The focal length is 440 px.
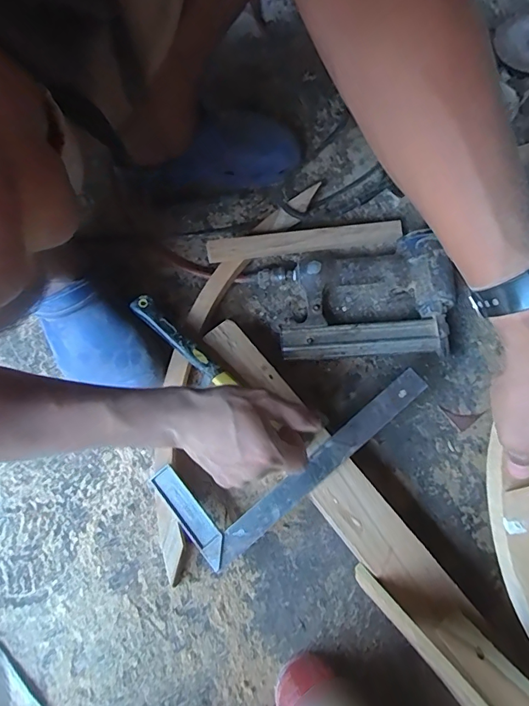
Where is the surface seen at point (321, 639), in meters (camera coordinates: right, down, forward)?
(0.059, 0.300, 0.457)

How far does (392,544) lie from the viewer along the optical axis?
45.0 cm

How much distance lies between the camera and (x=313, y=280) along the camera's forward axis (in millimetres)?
556

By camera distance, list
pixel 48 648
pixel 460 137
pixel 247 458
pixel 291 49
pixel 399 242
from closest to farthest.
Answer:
1. pixel 460 137
2. pixel 247 458
3. pixel 48 648
4. pixel 399 242
5. pixel 291 49

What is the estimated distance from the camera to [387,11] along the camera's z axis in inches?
8.95

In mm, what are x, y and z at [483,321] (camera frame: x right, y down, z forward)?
(285, -40, 568)

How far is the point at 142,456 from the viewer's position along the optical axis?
521 mm

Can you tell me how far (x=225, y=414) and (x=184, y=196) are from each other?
0.382 metres

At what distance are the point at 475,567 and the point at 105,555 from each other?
0.406 metres

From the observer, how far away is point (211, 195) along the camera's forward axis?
63.0cm

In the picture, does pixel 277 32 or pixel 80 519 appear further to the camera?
pixel 277 32

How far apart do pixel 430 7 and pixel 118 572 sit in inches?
21.58

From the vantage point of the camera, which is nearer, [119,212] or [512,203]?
[512,203]

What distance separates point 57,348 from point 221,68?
1.757ft

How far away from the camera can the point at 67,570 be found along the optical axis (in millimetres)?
482

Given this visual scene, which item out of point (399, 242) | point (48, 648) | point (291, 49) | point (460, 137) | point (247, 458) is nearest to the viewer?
point (460, 137)

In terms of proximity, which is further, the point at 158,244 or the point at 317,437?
the point at 158,244

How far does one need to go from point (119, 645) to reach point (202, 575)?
106 millimetres

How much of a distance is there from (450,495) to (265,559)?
224 mm

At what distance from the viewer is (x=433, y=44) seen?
226 mm

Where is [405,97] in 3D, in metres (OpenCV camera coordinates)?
(0.078, -0.142, 0.243)

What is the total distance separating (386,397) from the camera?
1.595ft

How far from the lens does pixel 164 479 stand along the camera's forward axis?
1.570ft
